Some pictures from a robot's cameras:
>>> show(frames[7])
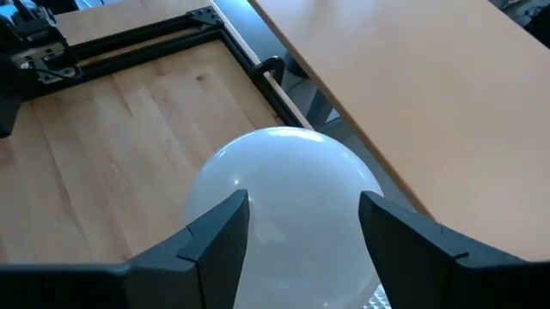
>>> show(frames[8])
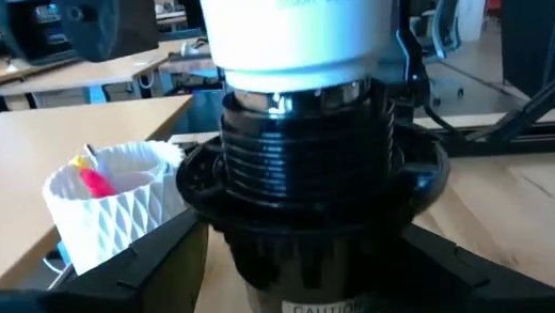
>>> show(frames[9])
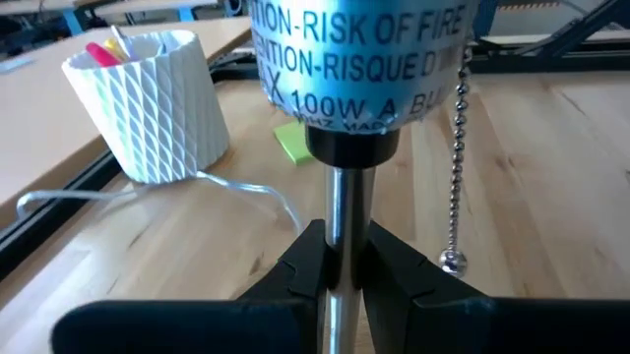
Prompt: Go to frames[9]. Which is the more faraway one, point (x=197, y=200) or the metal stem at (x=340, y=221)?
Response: point (x=197, y=200)

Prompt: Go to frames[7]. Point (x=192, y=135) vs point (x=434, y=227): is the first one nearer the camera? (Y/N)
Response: N

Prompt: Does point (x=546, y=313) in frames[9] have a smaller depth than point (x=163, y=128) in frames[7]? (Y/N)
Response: Y

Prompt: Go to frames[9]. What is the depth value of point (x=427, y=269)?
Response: 6.9cm

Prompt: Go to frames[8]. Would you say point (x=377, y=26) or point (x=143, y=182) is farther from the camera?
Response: point (x=143, y=182)

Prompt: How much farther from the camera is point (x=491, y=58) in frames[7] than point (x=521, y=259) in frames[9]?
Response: 48.8cm

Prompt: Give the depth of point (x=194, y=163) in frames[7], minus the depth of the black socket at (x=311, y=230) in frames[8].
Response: 38.8cm

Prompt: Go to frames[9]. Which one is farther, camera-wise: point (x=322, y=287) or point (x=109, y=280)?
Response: point (x=109, y=280)

